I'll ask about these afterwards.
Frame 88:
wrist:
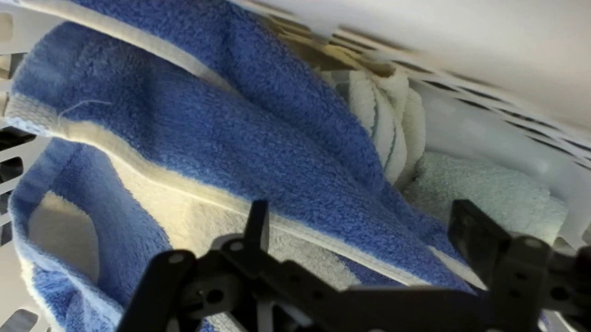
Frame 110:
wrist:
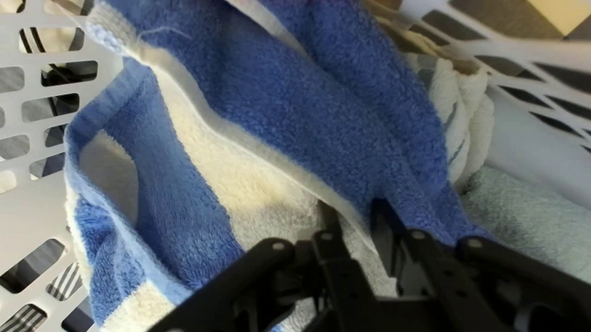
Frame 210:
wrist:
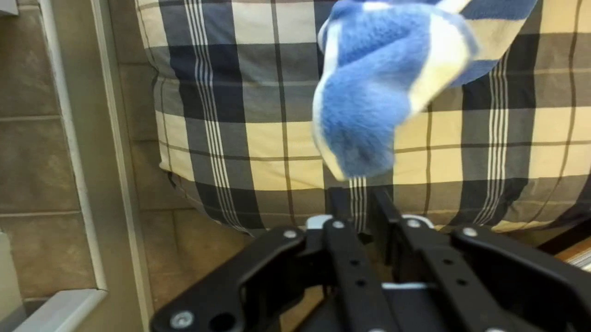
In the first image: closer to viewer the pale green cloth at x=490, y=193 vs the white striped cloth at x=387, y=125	The white striped cloth
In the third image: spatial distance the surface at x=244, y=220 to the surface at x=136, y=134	29.6 inches
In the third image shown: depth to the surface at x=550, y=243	31.5 inches
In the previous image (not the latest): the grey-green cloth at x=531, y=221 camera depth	9.6 inches
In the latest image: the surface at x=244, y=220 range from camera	33.2 inches
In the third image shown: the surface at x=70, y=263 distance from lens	46.4 inches
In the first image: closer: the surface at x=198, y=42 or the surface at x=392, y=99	The surface at x=198, y=42
